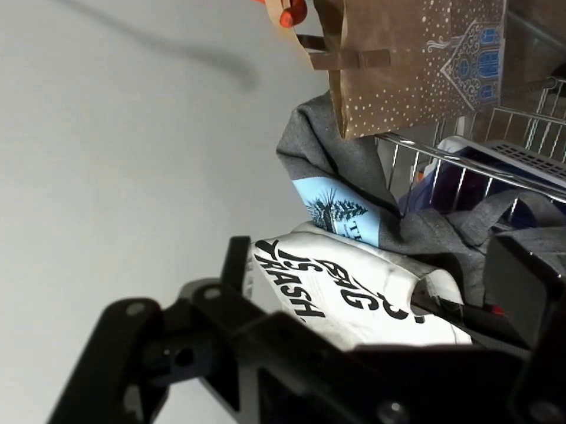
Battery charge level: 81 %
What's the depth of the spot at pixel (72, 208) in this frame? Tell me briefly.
733 millimeters.
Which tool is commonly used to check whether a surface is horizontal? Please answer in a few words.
A spirit level.
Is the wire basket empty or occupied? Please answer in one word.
Occupied
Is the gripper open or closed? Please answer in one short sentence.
The gripper is open.
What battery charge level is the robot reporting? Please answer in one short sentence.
The battery charge level is 81 %.
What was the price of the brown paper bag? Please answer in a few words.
Cannot be determined from the photo.
